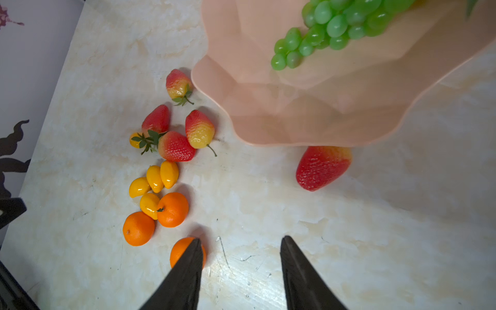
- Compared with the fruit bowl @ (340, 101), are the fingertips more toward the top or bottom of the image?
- Bottom.
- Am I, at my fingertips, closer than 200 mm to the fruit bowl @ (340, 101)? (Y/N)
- Y.
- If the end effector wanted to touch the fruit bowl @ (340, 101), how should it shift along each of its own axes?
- 10.3 cm right / 4.8 cm up / 12.5 cm forward.
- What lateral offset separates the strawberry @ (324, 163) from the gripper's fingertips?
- 7.9 cm right.
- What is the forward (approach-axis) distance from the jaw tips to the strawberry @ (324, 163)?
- 8.4 cm.
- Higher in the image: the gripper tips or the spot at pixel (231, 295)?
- The gripper tips.
